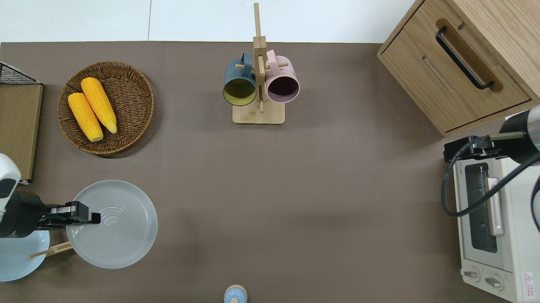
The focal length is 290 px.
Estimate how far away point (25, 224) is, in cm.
45.2
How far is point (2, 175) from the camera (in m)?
0.41
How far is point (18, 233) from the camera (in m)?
0.45
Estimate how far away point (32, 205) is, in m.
0.46
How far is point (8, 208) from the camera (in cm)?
43.9
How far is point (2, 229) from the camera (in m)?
0.43
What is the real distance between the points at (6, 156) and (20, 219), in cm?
9.7
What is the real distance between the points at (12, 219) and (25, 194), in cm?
4.7
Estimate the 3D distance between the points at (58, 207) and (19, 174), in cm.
9.9
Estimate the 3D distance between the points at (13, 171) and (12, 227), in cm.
9.3
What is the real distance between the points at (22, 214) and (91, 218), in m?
0.13
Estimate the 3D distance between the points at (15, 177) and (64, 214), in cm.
12.1
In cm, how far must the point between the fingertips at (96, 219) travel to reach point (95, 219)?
2.3
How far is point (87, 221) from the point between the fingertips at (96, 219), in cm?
2.9
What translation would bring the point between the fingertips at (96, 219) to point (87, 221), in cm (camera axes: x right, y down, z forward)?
0.0, -0.3, -2.9
